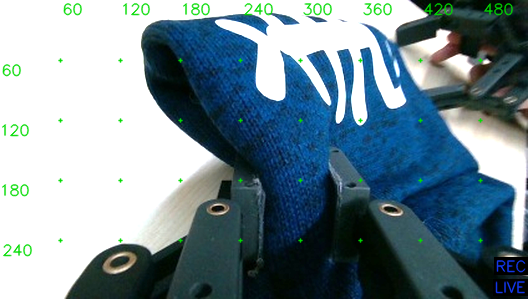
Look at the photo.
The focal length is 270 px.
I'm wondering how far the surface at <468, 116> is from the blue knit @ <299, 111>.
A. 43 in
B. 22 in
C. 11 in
C
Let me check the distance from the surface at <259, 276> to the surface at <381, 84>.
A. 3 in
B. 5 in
B
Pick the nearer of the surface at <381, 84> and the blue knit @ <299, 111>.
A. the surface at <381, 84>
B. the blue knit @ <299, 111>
B
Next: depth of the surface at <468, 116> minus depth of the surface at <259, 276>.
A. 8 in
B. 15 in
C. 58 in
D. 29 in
A
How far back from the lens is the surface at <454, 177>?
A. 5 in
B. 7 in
B
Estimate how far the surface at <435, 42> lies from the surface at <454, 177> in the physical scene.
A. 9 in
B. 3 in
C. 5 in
A
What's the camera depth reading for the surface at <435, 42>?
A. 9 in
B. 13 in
B
